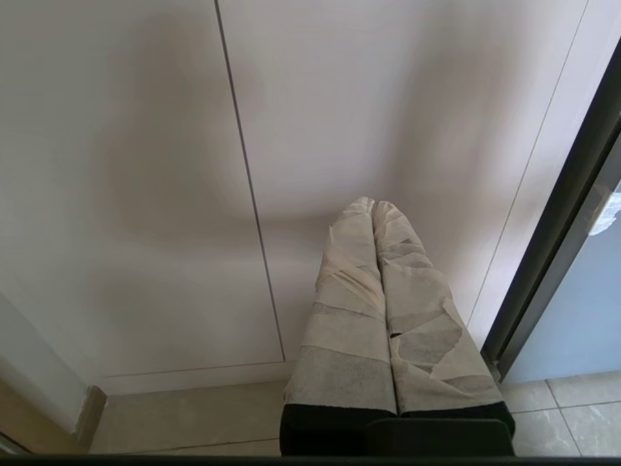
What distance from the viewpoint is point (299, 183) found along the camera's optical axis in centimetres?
67.3

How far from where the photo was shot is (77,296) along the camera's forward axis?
0.81m

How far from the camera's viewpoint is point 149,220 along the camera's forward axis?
2.292 ft

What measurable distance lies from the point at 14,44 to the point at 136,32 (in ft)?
0.44

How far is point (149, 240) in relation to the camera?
0.73 m

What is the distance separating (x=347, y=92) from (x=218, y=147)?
0.20m

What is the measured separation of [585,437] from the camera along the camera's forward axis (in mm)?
1014

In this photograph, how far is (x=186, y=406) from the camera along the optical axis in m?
1.11

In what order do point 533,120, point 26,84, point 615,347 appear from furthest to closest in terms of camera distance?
point 615,347
point 533,120
point 26,84

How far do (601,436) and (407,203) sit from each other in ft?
2.80

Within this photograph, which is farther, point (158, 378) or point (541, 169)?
point (158, 378)

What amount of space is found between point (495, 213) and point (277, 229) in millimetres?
397

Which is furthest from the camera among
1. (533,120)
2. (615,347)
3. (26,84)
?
(615,347)

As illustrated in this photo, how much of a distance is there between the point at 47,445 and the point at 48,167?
0.61 meters

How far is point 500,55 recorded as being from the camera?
547 millimetres

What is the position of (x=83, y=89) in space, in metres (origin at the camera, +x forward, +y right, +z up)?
(0.541, -0.280, 0.177)

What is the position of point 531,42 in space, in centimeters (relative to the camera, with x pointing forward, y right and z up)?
(53.7, 28.8, 24.9)

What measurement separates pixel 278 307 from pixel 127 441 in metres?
0.56

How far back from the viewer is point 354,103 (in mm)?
581

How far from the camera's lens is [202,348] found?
0.99 metres

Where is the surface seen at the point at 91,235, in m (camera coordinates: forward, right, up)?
(0.710, -0.356, -0.005)

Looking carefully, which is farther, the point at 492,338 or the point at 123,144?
the point at 492,338

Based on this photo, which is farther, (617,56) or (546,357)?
(546,357)
